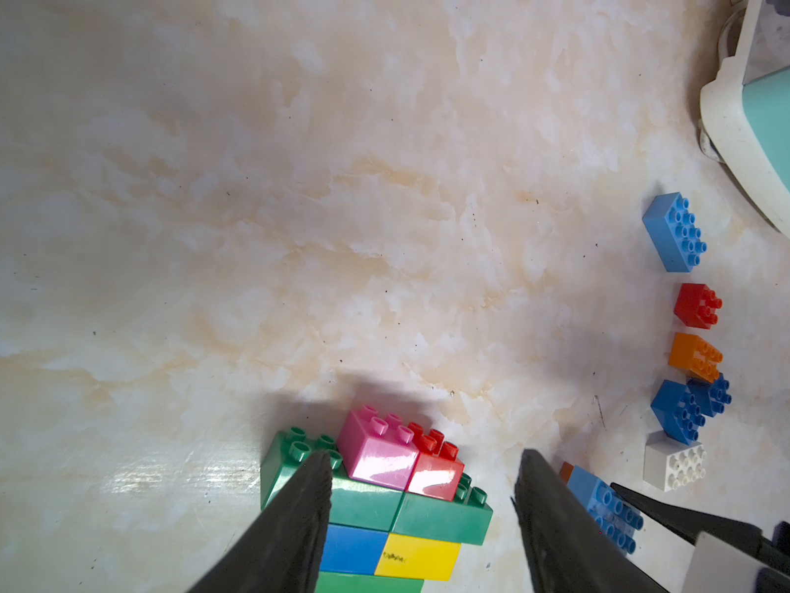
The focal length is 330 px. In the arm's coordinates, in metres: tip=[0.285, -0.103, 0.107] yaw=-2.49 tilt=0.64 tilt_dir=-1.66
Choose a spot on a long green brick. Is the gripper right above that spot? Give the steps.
Long green brick: at (365, 505)
Where the gripper would land: (340, 382)
Error right in the picture ≈ 0.004 m
Error up in the picture ≈ -0.047 m
Picture right, in the arm's axes = (cos(yaw), sin(yaw)) = (cos(-2.49), sin(-2.49)) = (-0.795, -0.606)
Picture up, in the arm's axes = (-sin(yaw), cos(yaw)) = (0.606, -0.795)
Move = error right · picture right + error up · picture up = 0.004 · (-0.795, -0.606) + (-0.047) · (0.606, -0.795) = (-0.032, 0.035) m
New position = tip + move = (0.285, -0.103) + (-0.032, 0.035) = (0.253, -0.068) m
Length of the move = √((-0.032)² + 0.035²) = 0.047 m
Lined up (within 0.02 m)? 0.047 ≥ 0.02, so no
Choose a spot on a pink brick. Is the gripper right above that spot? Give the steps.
Pink brick: at (378, 451)
Where the gripper would land: (340, 382)
Error right in the picture ≈ 0.010 m
Error up in the picture ≈ -0.024 m
Picture right, in the arm's axes = (cos(yaw), sin(yaw)) = (cos(-2.49), sin(-2.49)) = (-0.795, -0.606)
Picture up, in the arm's axes = (-sin(yaw), cos(yaw)) = (0.606, -0.795)
Move = error right · picture right + error up · picture up = 0.010 · (-0.795, -0.606) + (-0.024) · (0.606, -0.795) = (-0.022, 0.013) m
New position = tip + move = (0.285, -0.103) + (-0.022, 0.013) = (0.263, -0.090) m
Length of the move = √((-0.022)² + 0.013²) = 0.026 m
Lined up (within 0.02 m)? 0.026 ≥ 0.02, so no
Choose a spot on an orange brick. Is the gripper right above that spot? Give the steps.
Orange brick: at (694, 357)
Where the gripper would land: (340, 382)
Error right in the picture ≈ 0.330 m
Error up in the picture ≈ -0.018 m (measured parallel to the ground, though from here the point appears above the landing spot)
Picture right, in the arm's axes = (cos(yaw), sin(yaw)) = (cos(-2.49), sin(-2.49)) = (-0.795, -0.606)
Picture up, in the arm's axes = (-sin(yaw), cos(yaw)) = (0.606, -0.795)
Move = error right · picture right + error up · picture up = 0.330 · (-0.795, -0.606) + (-0.018) · (0.606, -0.795) = (-0.273, -0.186) m
New position = tip + move = (0.285, -0.103) + (-0.273, -0.186) = (0.012, -0.289) m
Length of the move = √((-0.273)² + (-0.186)²) = 0.330 m
Lined up (within 0.02 m)? 0.330 ≥ 0.02, so no
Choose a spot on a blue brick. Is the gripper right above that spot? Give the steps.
Blue brick: at (668, 217)
Where the gripper would land: (340, 382)
Error right in the picture ≈ 0.277 m
Error up in the picture ≈ 0.102 m
Picture right, in the arm's axes = (cos(yaw), sin(yaw)) = (cos(-2.49), sin(-2.49)) = (-0.795, -0.606)
Picture up, in the arm's axes = (-sin(yaw), cos(yaw)) = (0.606, -0.795)
Move = error right · picture right + error up · picture up = 0.277 · (-0.795, -0.606) + 0.102 · (0.606, -0.795) = (-0.158, -0.249) m
New position = tip + move = (0.285, -0.103) + (-0.158, -0.249) = (0.127, -0.352) m
Length of the move = √((-0.158)² + (-0.249)²) = 0.295 m
Lined up (within 0.02 m)? 0.295 ≥ 0.02, so no
